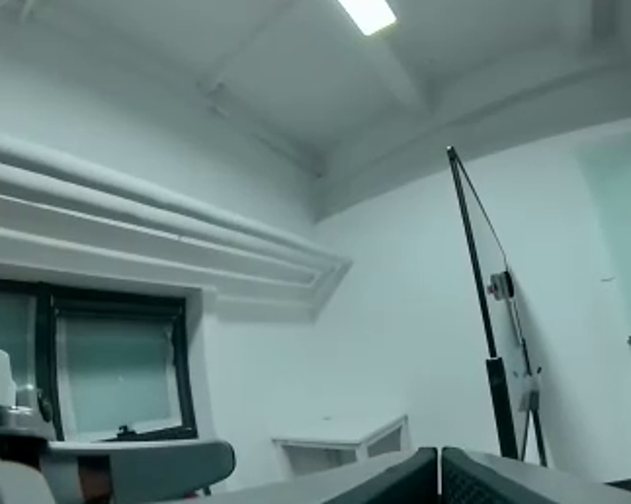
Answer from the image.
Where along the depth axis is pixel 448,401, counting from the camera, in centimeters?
It's roughly 170.2 centimeters from the lens.
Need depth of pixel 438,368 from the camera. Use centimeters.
The depth is 181.2 centimeters.
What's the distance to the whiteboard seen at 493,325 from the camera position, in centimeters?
Somewhere near 57.2 centimeters.
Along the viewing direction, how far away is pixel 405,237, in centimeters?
Roughly 225.5 centimeters from the viewpoint.
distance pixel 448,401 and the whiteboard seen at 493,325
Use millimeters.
I get 1492 millimeters.
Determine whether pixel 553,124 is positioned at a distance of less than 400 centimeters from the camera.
yes
